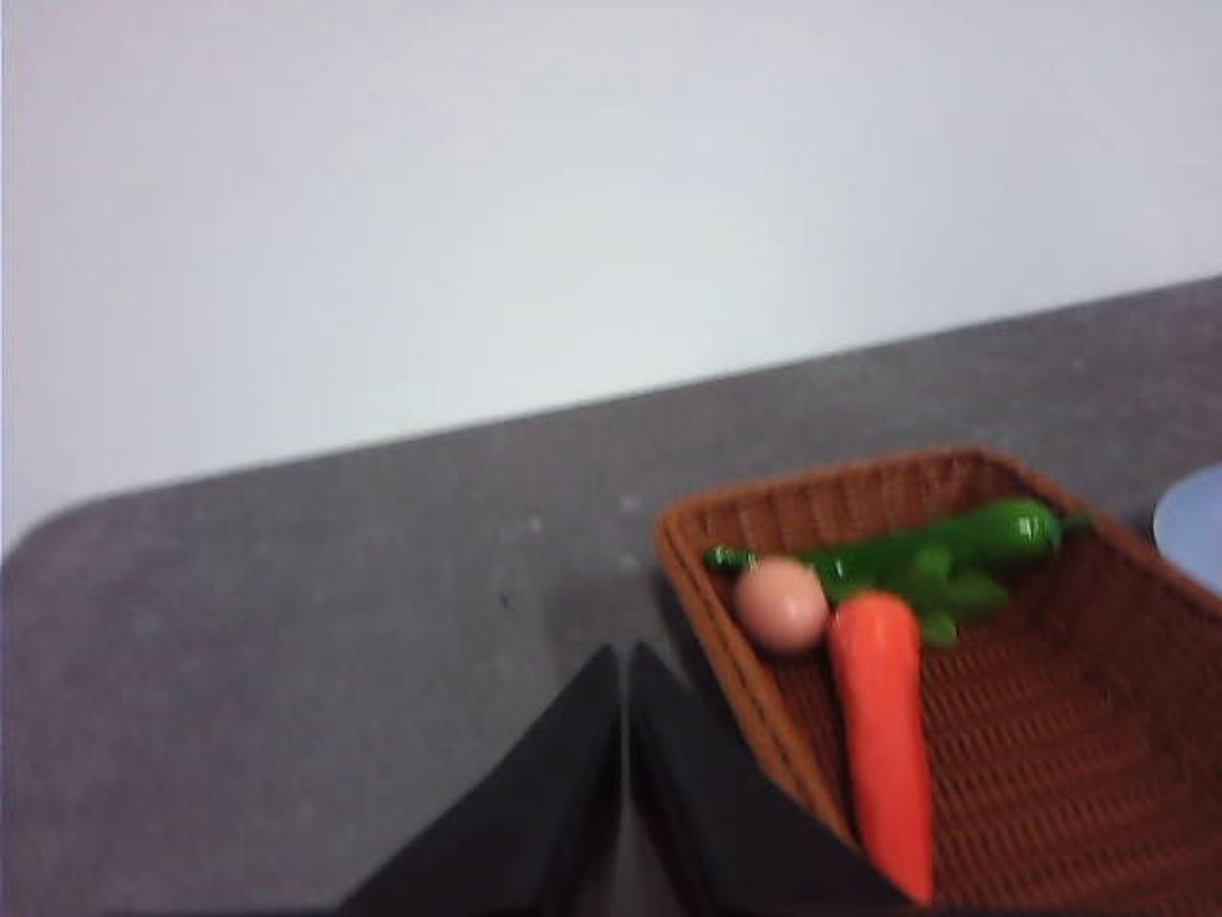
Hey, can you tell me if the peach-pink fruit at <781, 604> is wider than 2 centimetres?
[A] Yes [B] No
A
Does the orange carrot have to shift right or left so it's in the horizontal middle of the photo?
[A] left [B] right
A
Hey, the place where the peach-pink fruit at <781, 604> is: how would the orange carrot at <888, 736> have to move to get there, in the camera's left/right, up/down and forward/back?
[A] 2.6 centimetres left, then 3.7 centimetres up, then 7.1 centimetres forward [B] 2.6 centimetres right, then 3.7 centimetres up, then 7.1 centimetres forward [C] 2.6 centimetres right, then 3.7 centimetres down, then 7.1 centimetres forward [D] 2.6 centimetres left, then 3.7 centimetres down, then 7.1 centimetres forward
A
